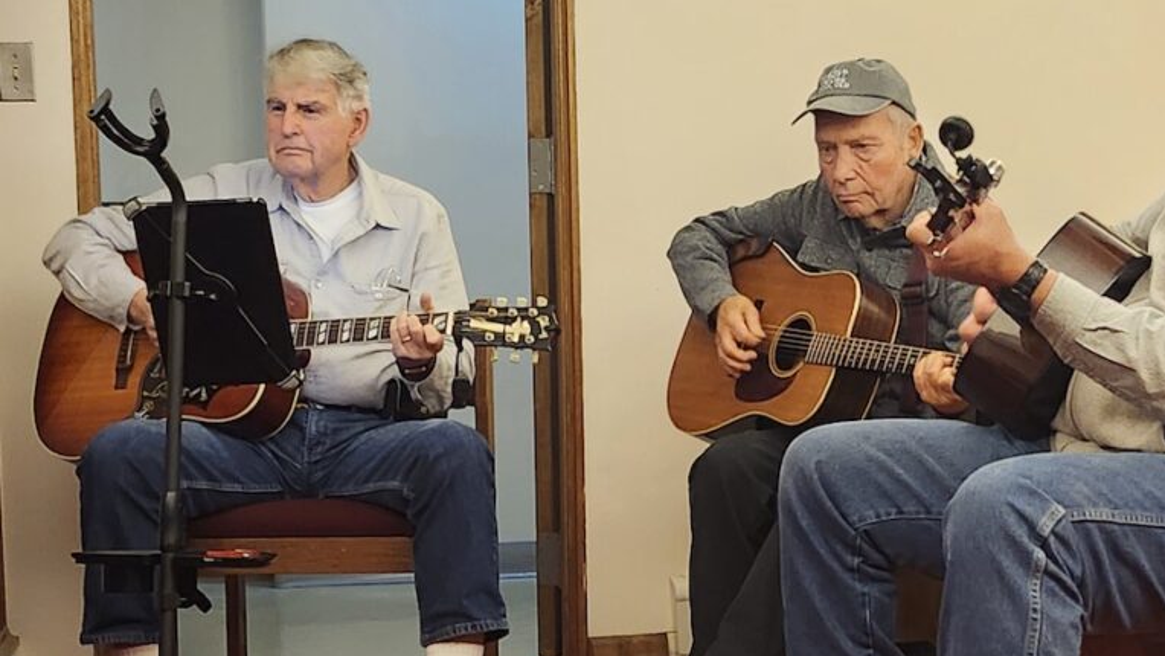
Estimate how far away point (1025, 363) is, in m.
2.107
